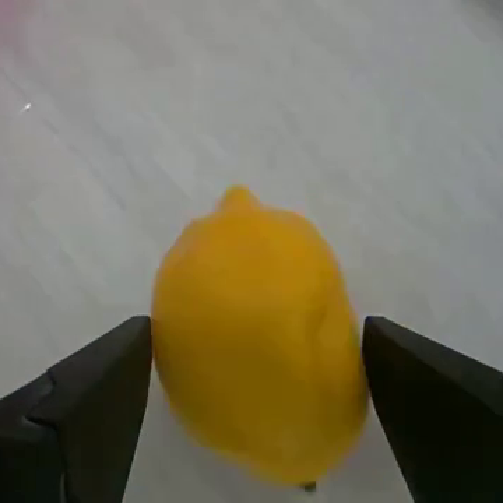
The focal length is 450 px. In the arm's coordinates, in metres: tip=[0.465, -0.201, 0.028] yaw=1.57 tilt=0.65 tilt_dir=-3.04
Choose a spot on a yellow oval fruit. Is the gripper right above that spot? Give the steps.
Yellow oval fruit: pixel (257, 350)
Going straight down, the gripper lands at: (261, 331)
Offset right in the image ≈ -0.001 m
Offset up in the image ≈ -0.006 m
Image right, in the arm's axes = (cos(yaw), sin(yaw)) = (cos(1.57), sin(1.57)) = (0.001, 1.000)
Image up, in the arm's axes = (-sin(yaw), cos(yaw)) = (-1.000, 0.001)
Move = offset right × image right + offset up × image up = -0.001 × (0.001, 1.000) + (-0.006) × (-1.000, 0.001) = (0.006, -0.001) m
Goal = tip + move = (0.465, -0.201) + (0.006, -0.001) = (0.471, -0.202) m
Distance to move = √(0.006² + (-0.001)²) = 0.006 m
Lined up (within 0.02 m)? 0.006 < 0.02, so yes
